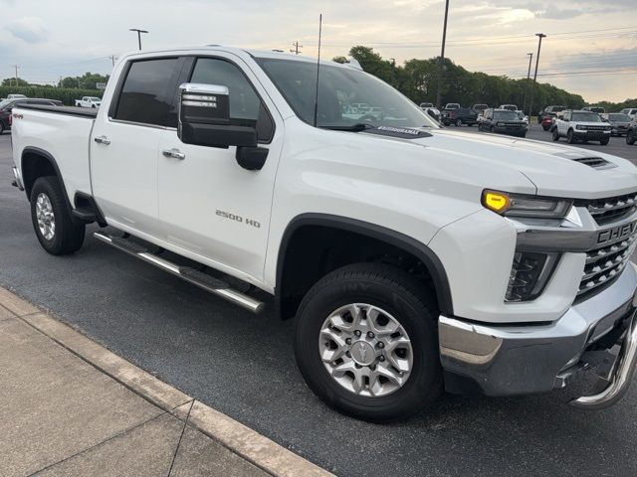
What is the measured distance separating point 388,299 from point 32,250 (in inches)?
188

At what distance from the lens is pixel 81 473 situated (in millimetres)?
2439

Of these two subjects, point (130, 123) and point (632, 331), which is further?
point (130, 123)

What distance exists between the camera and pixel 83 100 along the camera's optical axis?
57969mm

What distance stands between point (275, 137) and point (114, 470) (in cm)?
188

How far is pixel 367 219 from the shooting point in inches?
106

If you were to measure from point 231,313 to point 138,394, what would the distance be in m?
1.42

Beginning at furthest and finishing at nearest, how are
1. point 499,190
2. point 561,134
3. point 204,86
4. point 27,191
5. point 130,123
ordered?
point 561,134
point 27,191
point 130,123
point 204,86
point 499,190

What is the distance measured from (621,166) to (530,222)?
1031 millimetres

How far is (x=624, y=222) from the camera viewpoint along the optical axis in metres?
2.73

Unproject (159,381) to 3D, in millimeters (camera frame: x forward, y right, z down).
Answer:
(3271, -937, 843)

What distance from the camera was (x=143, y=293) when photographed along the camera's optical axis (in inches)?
189

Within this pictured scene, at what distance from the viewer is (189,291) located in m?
4.89

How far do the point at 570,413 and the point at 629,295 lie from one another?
2.50 ft

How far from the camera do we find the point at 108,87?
476 centimetres

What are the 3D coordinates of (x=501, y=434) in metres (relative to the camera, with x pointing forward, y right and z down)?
(2.92, 0.96, 1.04)

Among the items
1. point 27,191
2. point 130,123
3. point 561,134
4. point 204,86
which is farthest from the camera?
point 561,134

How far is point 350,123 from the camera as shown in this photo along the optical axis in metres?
3.47

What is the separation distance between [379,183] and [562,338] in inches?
42.1

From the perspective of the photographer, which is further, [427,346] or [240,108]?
[240,108]

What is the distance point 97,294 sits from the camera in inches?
186

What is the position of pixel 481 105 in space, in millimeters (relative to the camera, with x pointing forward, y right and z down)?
(68750, 20185, -16482)

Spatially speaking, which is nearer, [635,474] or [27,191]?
[635,474]
